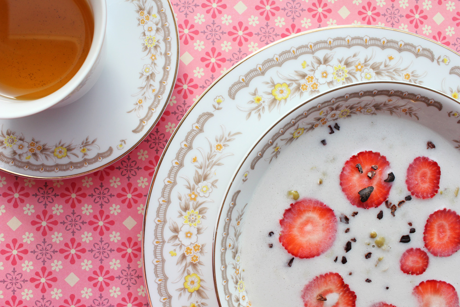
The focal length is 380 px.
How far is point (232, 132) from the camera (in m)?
0.213
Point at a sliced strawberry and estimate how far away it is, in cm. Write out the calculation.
Position in the image: (307, 228)
Opposite edges: (291, 254), (323, 203)
Size in the image = sqrt((323 - 291)^2 + (254 - 203)^2) = 60 px
Real size ≈ 3.4 cm
Distance = focal length * real size / size in the image = 380 * 3.4 / 60 = 21.5 cm
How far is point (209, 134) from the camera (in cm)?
21.3
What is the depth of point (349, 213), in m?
0.219
